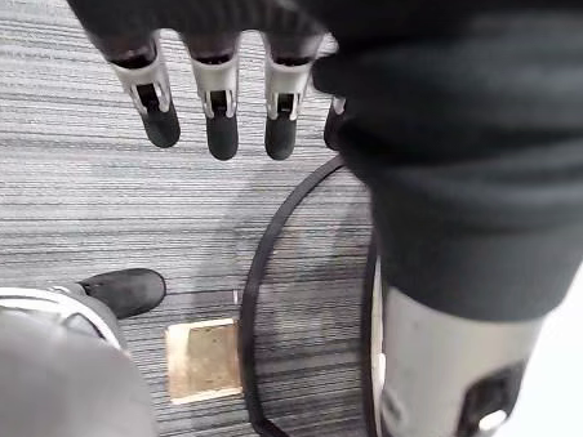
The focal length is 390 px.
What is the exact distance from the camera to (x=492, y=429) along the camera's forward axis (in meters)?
0.081

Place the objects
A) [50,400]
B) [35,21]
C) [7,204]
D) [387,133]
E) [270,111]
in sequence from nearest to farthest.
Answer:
[387,133]
[50,400]
[270,111]
[7,204]
[35,21]

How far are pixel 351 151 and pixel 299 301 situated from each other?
565 mm

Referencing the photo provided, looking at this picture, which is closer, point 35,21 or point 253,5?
point 253,5

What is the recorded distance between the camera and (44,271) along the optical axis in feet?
1.660

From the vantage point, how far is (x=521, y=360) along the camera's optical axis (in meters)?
0.074

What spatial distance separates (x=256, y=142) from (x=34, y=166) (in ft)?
1.073

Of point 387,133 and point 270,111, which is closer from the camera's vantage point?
point 387,133

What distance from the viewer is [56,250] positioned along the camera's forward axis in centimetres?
51.6

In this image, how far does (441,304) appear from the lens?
0.228 feet

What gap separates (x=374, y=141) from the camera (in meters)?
0.066

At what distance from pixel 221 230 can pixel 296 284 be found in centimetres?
14.8

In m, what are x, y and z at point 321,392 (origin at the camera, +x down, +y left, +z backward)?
(0.275, -0.047, -0.601)

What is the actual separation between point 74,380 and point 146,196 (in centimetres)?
45.6

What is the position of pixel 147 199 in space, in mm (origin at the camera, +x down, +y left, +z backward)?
(-28, 214, -568)

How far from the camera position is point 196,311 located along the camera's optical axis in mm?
562

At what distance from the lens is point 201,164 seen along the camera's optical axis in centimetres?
60.5

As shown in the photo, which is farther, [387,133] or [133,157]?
[133,157]

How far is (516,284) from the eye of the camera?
0.064 m

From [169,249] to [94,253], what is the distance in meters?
0.103

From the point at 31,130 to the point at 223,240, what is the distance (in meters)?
0.310

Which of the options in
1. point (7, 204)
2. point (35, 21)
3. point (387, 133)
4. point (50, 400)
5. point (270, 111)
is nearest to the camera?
point (387, 133)

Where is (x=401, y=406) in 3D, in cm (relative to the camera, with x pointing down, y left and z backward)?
(4.2, -2.4, -8.6)
